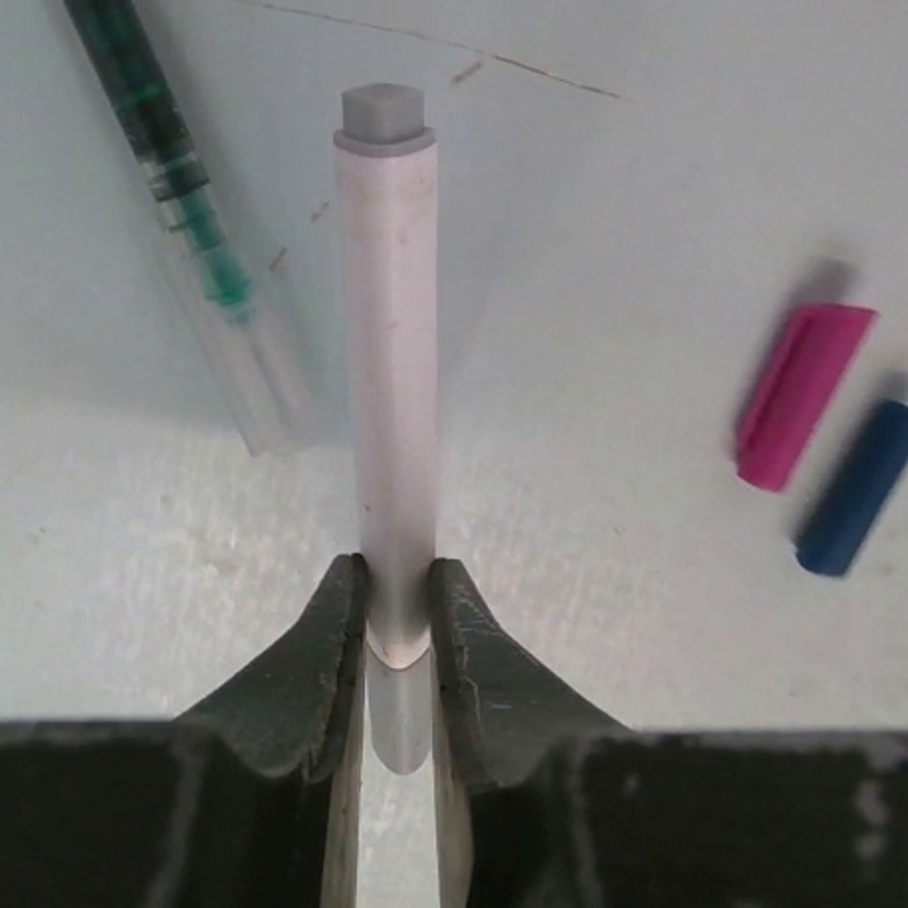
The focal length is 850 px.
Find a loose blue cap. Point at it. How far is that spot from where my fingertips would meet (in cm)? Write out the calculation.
Where the fingertips would meet: at (400, 579), depth ≈ 14.9 cm
Loose blue cap: at (863, 486), depth ≈ 18.9 cm
Ahead = object depth - fingertip depth = 18.9 - 14.9 = 4.0 cm
Right of the fingertips ≈ 10.2 cm
Down from the fingertips ≈ -1.6 cm
Distance = √(ahead² + right² + down²) = √(4.0² + 10.2² + (-1.6)²) = 11.1 cm
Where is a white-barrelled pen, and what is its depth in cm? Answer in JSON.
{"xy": [389, 357], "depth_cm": 11.6}
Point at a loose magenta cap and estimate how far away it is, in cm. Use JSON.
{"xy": [801, 393], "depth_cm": 17.5}
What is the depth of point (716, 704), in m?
0.220
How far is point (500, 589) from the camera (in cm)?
19.4
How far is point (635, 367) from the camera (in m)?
0.176
